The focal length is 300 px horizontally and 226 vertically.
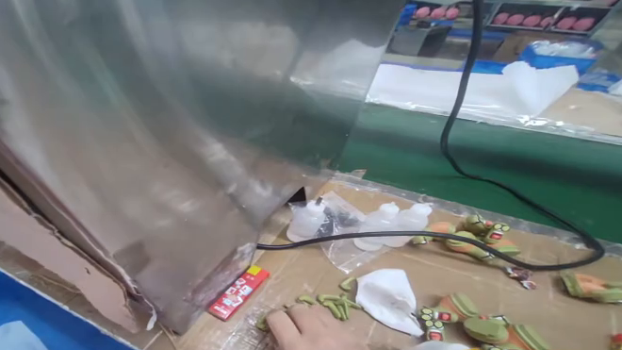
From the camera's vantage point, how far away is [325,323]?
0.231 m

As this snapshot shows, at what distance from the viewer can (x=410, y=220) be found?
1.226ft

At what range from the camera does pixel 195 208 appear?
38.6cm

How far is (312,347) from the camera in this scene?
0.203 metres

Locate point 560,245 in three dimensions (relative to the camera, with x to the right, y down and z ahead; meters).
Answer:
(0.324, 0.131, 0.467)

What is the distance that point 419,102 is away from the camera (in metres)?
0.850

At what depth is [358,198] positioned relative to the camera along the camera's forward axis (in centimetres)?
48.4

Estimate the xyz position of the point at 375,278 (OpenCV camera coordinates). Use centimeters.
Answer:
(7.2, 15.6, 33.9)

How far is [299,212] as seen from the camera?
14.27 inches

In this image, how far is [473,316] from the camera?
0.314 m

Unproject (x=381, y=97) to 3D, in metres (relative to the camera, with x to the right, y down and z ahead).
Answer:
(0.159, -0.240, 0.855)

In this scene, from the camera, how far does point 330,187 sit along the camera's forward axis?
501 millimetres
